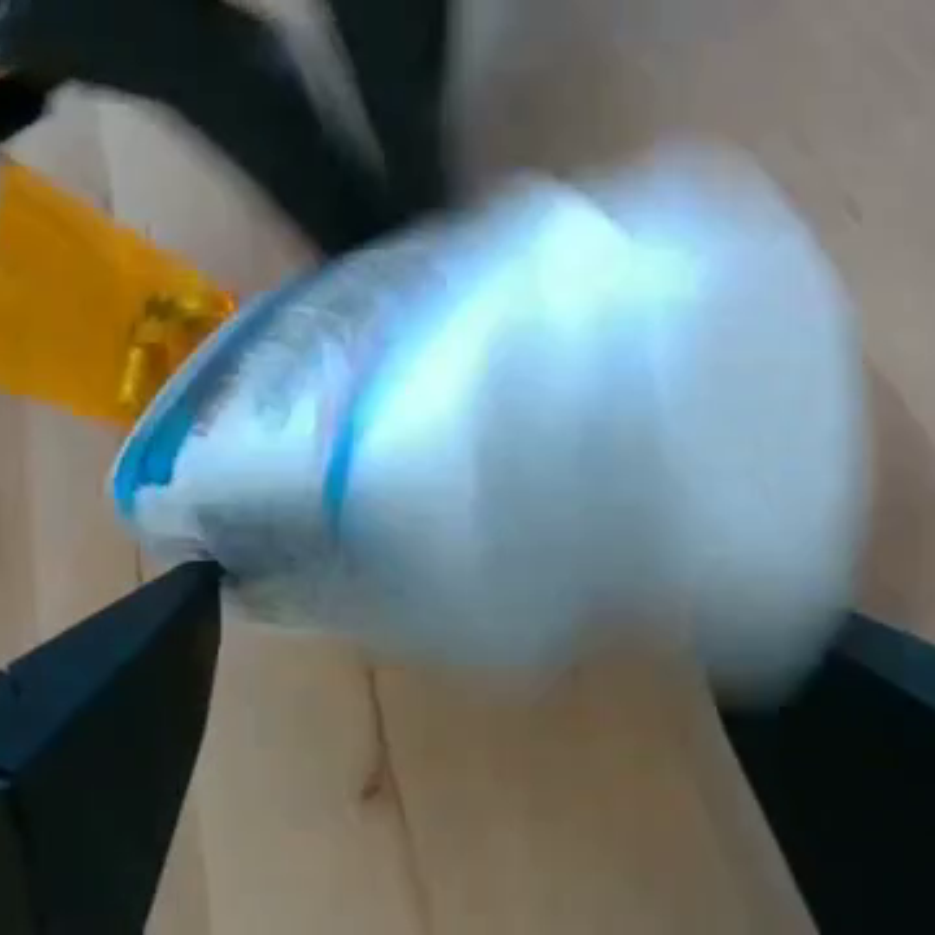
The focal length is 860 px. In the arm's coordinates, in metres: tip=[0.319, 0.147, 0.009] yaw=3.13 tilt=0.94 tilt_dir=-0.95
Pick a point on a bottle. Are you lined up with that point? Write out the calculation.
Bottle: pixel (512, 445)
Where the gripper would land if it went straight down: (492, 617)
Offset right in the image ≈ 0.024 m
Offset up in the image ≈ 0.007 m
Image right, in the arm's axes = (cos(yaw), sin(yaw)) = (cos(3.13), sin(3.13)) = (-1.000, 0.012)
Image up, in the arm's axes = (-sin(yaw), cos(yaw)) = (-0.012, -1.000)
Move = offset right × image right + offset up × image up = 0.024 × (-1.000, 0.012) + 0.007 × (-0.012, -1.000) = (-0.024, -0.007) m
Goal = tip + move = (0.319, 0.147) + (-0.024, -0.007) = (0.295, 0.140) m
Length of the move = √((-0.024)² + (-0.007)²) = 0.025 m
Lined up (within 0.02 m)? 0.025 ≥ 0.02, so no
